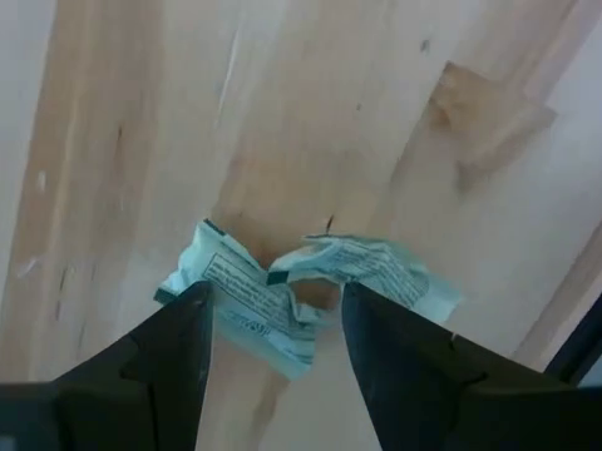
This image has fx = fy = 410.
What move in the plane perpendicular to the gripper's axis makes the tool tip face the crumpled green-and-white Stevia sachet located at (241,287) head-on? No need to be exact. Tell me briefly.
Jog 10 millimetres left and 4 millimetres up.
